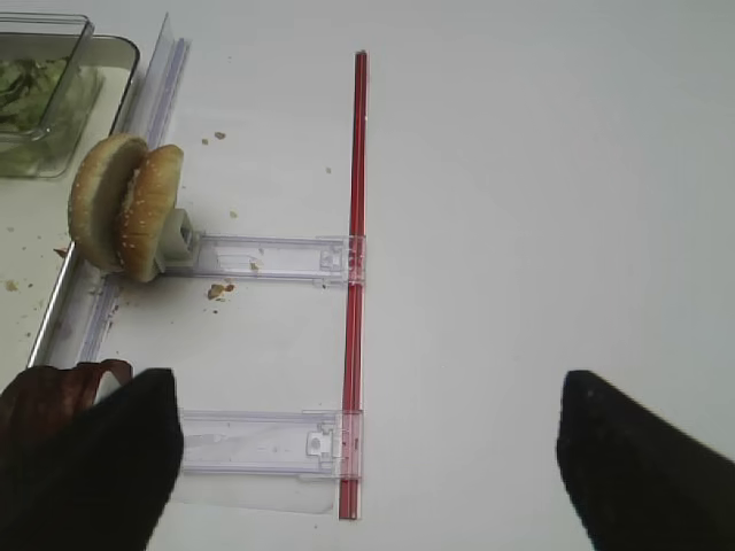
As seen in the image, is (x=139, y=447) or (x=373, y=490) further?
(x=373, y=490)

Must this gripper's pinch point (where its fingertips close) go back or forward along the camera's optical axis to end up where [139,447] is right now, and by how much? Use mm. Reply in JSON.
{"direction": "back", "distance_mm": 19}

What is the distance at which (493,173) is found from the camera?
453mm

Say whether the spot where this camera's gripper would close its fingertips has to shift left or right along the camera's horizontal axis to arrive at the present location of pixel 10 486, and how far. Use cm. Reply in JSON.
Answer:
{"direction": "left", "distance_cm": 4.7}

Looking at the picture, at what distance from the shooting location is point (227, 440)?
327 mm

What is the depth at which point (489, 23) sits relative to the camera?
563 millimetres

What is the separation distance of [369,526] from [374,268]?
0.17m

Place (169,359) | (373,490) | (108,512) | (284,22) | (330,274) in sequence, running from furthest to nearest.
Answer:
(284,22) → (330,274) → (169,359) → (373,490) → (108,512)

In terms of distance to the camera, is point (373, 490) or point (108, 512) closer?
point (108, 512)

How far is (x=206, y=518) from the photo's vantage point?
30.4 cm

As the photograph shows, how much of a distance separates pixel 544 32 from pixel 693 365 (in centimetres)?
35.1

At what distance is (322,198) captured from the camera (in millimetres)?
430

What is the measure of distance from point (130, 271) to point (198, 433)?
10.4 centimetres

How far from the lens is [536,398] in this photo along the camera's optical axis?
35.1 cm

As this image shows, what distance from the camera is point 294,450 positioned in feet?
1.07

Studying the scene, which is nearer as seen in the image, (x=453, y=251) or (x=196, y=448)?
(x=196, y=448)

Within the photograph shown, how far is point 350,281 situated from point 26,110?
27.1 centimetres

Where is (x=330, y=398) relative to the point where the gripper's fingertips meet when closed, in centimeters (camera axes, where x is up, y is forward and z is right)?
(-5.3, 22.4, -2.5)

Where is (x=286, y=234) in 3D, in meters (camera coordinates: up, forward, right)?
(0.017, 0.409, -0.062)

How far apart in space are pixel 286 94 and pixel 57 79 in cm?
17.7

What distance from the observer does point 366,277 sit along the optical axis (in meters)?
0.39

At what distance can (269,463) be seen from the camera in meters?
0.32

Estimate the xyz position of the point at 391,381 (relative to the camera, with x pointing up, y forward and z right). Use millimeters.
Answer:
(-77, 351, 13)

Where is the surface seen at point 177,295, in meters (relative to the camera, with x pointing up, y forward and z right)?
(-0.025, 0.376, -0.129)

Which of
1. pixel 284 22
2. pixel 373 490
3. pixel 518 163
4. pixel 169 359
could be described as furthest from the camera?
pixel 284 22

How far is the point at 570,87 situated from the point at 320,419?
0.38 meters

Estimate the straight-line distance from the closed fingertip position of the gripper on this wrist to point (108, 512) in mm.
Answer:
51
